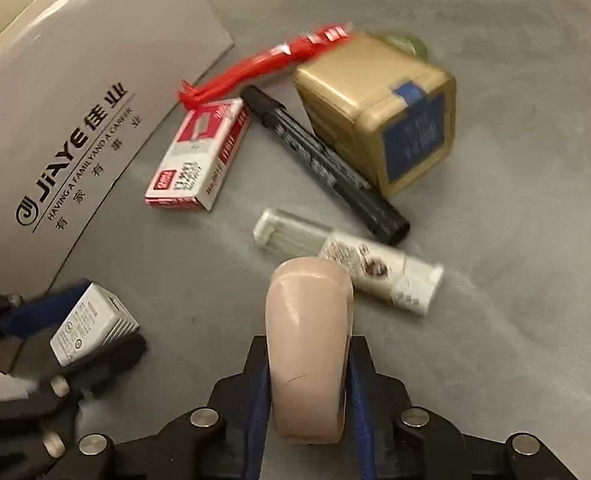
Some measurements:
Q1. Pick the nearer of the surface at (4,201) and the surface at (495,313). Return JSON.
A1. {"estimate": "surface at (495,313)"}

Q2. Which has the larger depth value, the surface at (490,9) or the surface at (282,287)? Return JSON.
A2. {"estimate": "surface at (490,9)"}

Q3. How far off is the pink stapler @ (308,343) from whoever took this picture in cm? Round it. Return JSON.
A3. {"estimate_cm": 10}

Q4. Is the surface at (122,44) more in the foreground than the surface at (361,340)? Return JSON.
A4. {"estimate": false}

Q5. I'd like the distance from the camera to the surface at (44,32). Measure in cm. Round it. Return JSON.
A5. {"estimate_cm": 15}

